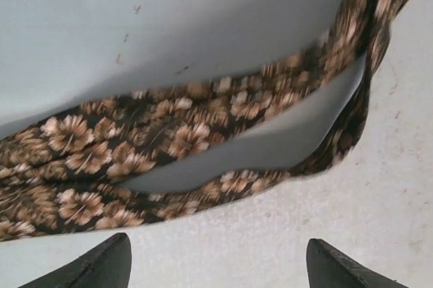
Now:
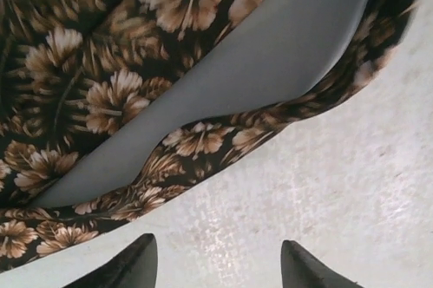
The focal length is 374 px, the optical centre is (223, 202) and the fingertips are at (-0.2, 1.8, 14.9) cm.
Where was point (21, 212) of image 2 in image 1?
[110, 187]
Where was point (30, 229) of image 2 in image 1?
[102, 204]
